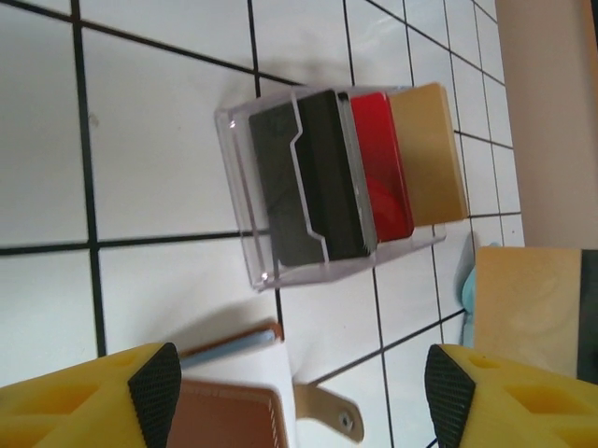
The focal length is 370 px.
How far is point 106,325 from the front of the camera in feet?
0.53

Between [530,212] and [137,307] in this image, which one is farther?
[530,212]

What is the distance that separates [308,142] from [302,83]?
84 millimetres

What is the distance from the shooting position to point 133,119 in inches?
6.93

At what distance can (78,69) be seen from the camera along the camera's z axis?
0.16 m

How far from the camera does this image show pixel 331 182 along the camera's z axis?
19.6cm

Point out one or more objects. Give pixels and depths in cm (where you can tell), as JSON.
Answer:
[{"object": "clear card rack", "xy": [241, 215]}, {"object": "blue card", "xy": [236, 343], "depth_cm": 19.4}, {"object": "brown card holder", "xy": [229, 411], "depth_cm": 12.9}]

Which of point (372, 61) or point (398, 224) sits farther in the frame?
point (372, 61)

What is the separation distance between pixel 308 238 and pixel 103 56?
0.431 feet

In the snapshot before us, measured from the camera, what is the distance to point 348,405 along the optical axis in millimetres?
195

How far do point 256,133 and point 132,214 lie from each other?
8.2 cm

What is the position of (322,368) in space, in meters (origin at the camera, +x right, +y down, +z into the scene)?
(0.017, 0.095, 0.246)

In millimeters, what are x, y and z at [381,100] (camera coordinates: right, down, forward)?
(49, -73, 215)

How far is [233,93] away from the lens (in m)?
0.22

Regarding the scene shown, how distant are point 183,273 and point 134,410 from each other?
0.388ft

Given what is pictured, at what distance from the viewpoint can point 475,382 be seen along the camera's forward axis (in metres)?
0.07

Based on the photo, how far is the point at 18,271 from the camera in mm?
141

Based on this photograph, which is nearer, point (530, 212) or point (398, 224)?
point (398, 224)
